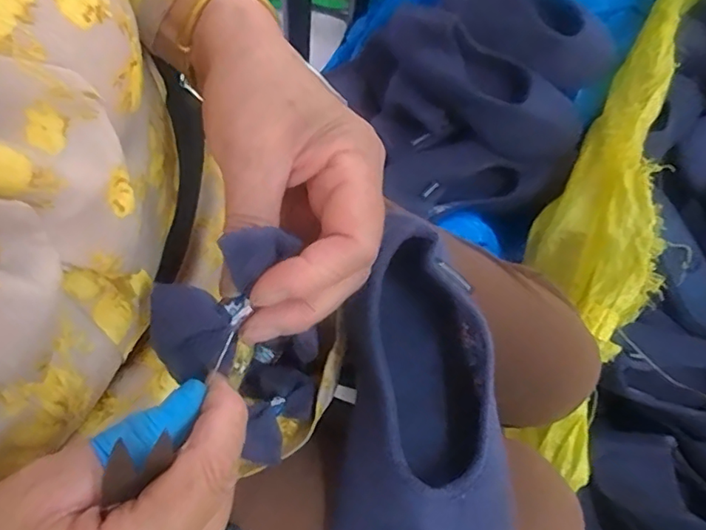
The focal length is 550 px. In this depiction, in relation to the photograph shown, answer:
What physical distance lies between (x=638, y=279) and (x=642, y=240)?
0.156 ft

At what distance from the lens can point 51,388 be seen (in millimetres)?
211

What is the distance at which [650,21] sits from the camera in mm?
788

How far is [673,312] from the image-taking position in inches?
27.30

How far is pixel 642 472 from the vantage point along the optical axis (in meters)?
0.58

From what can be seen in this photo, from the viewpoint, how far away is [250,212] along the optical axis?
0.718ft

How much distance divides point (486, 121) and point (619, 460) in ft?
1.28

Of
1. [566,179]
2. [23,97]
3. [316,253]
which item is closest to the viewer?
[23,97]

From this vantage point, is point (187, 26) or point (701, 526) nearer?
point (187, 26)

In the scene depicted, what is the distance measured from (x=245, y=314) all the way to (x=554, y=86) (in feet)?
1.89

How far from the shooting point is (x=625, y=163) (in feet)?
2.04

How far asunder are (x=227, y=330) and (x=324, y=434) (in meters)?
0.17

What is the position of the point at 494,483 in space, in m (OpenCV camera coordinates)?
(0.079, 0.123, 0.308)

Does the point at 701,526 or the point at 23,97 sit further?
the point at 701,526

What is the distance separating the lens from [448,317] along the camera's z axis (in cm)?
35.4

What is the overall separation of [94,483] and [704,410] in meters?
0.65

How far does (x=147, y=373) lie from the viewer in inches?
10.58

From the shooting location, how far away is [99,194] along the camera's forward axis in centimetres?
18.4

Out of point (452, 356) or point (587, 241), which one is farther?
point (587, 241)

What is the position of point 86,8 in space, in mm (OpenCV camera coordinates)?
(-90, -86, 185)

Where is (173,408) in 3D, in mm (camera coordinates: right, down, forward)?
(-65, 51, 189)

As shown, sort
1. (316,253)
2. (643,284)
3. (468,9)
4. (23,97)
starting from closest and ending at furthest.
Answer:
(23,97) < (316,253) < (643,284) < (468,9)

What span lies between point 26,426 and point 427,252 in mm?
221
